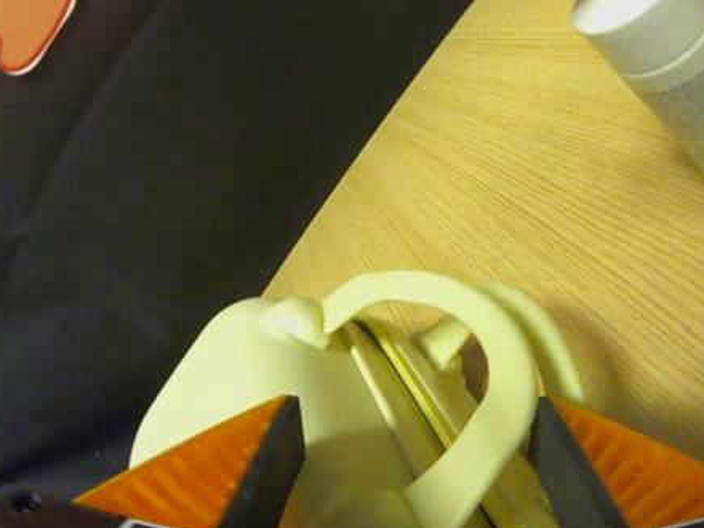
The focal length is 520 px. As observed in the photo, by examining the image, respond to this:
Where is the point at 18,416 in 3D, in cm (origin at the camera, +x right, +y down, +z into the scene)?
(-57.9, 31.5, 71.2)

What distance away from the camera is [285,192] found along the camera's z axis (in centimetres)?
68.3

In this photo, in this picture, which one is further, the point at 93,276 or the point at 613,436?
the point at 93,276

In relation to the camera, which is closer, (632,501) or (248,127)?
(632,501)

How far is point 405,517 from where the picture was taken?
0.441 ft

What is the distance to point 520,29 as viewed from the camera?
44.9cm

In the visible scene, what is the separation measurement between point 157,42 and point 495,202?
17.23 inches

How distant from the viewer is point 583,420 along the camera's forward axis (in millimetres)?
124

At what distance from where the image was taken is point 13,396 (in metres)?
0.69

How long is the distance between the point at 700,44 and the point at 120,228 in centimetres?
65.5

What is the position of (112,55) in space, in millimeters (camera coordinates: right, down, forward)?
(-288, -262, 505)

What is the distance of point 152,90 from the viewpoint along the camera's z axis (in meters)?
0.55

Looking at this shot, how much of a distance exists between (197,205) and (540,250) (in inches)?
18.50

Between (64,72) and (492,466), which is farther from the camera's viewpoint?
(64,72)

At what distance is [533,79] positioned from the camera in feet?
1.31

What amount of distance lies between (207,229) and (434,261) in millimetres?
375

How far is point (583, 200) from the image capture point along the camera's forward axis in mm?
304

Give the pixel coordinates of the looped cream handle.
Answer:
[477, 400]
